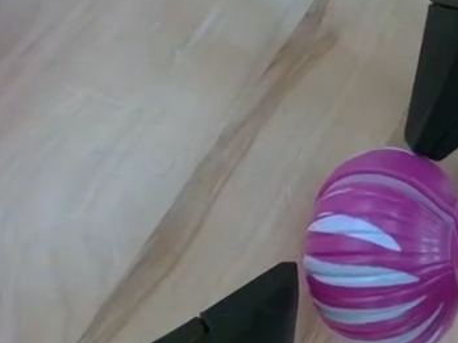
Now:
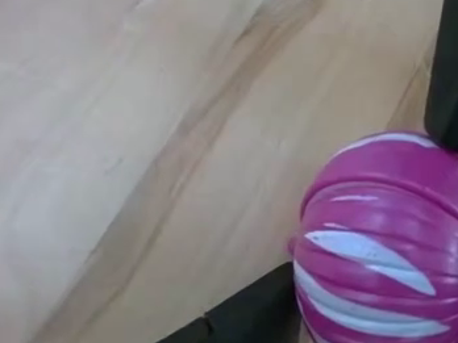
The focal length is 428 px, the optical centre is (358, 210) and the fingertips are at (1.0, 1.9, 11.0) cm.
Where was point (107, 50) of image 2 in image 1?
[163, 78]
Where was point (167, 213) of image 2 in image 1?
[208, 209]
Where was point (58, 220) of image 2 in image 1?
[122, 214]
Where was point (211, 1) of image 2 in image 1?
[245, 39]
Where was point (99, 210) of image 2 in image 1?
[155, 206]
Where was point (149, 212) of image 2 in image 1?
[194, 208]
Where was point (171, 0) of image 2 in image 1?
[214, 39]
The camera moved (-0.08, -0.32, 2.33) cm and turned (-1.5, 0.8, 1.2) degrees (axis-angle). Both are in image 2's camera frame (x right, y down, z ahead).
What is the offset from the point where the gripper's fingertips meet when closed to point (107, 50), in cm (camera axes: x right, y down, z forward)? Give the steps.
Match in image 1: (163, 78)
Lens distortion: small
Without the rotation = (163, 78) rotated by (1.5, -0.8, -1.2) degrees = (151, 69)
Parallax in x = 151 − 107 = 44 px
Pixels from centre = 151 − 358 = -207 px
Depth = (focal length × move right − pixels from centre × move ahead) ÷ parallax = (428 × (-0.08) − (-207) × 2.33) ÷ 44 = (-34.24 − (-482.31)) ÷ 44 = 448.07 ÷ 44 = 10.2 cm
Right of the camera = (x − centre x) × depth ÷ focal length = (107 − 358) × 10.2 ÷ 428 = -6.0 cm
Down from the camera = (y − centre y) × depth ÷ focal length = (50 − 210) × 10.2 ÷ 428 = -3.8 cm
Offset = (right, down, depth) − fingertips = (-6.0, -3.8, 10.2) − (1.0, 1.9, 11.0) = (-7.0, -5.7, -0.8) cm
Between the fingers? no
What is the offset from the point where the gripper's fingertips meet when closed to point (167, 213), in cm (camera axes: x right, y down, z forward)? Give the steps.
Match in image 1: (208, 209)
Lens distortion: small
Without the rotation = (208, 209) rotated by (1.5, -0.8, -1.2) degrees = (201, 201)
Parallax in x = 201 − 167 = 34 px
Pixels from centre = 201 − 358 = -157 px
Depth = (focal length × move right − pixels from centre × move ahead) ÷ parallax = (428 × (-0.08) − (-157) × 2.33) ÷ 34 = (-34.24 − (-365.81)) ÷ 34 = 331.57 ÷ 34 = 9.8 cm
Right of the camera = (x − centre x) × depth ÷ focal length = (167 − 358) × 9.8 ÷ 428 = -4.4 cm
Down from the camera = (y − centre y) × depth ÷ focal length = (213 − 210) × 9.8 ÷ 428 = 0.1 cm
Offset = (right, down, depth) − fingertips = (-4.4, 0.1, 9.8) − (1.0, 1.9, 11.0) = (-5.4, -1.8, -1.2) cm
Between the fingers? no
